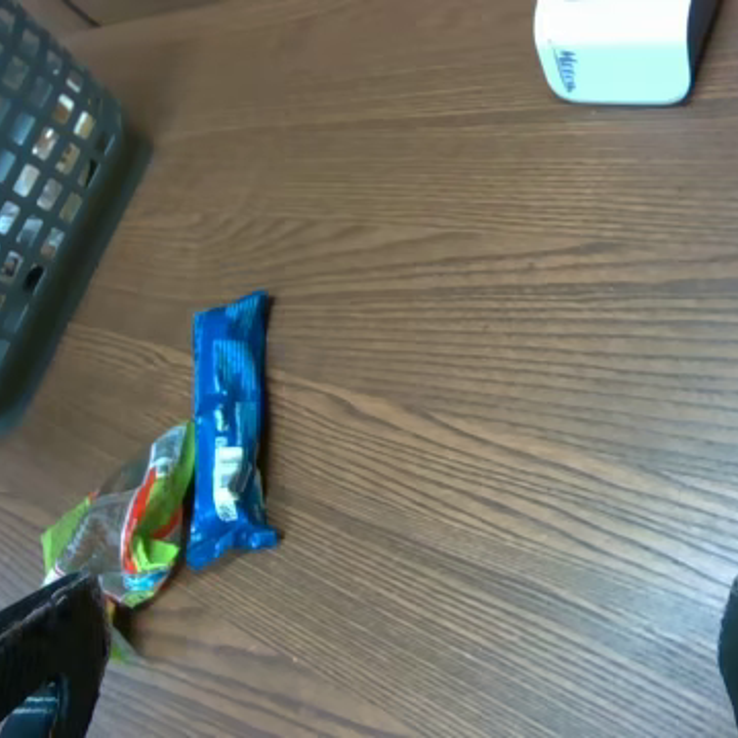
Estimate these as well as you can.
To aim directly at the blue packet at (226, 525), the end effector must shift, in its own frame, down.
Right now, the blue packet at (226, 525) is 0.334 m from the gripper tips.
